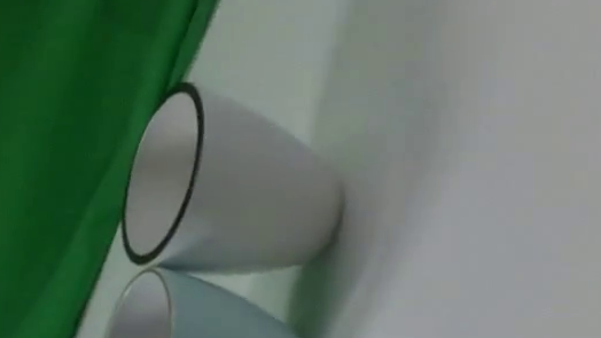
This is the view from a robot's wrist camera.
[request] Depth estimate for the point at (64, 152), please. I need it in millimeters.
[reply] 660 mm
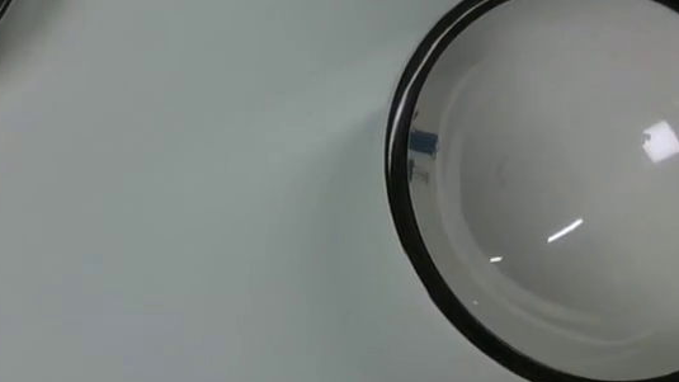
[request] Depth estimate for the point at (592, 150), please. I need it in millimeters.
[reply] 345 mm
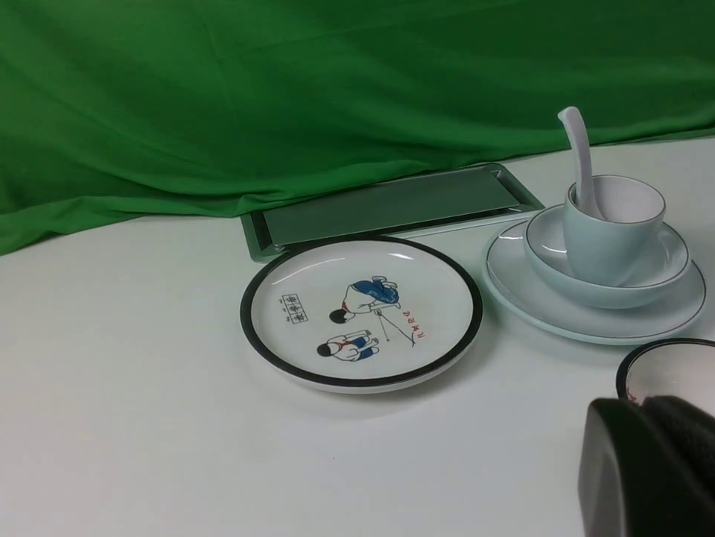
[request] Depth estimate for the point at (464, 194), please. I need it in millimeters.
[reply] 709 mm
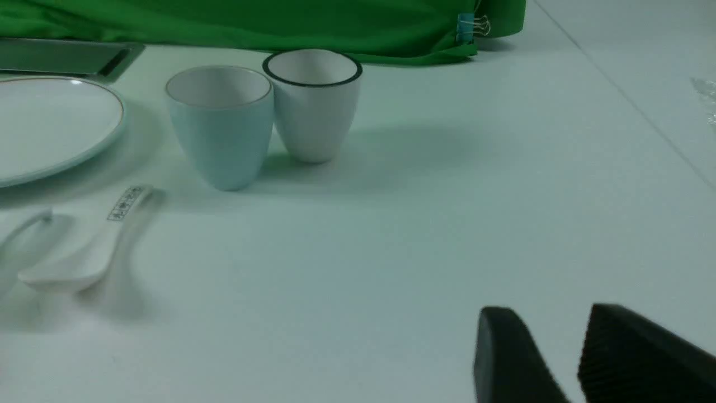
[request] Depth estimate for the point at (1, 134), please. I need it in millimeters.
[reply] 423 mm
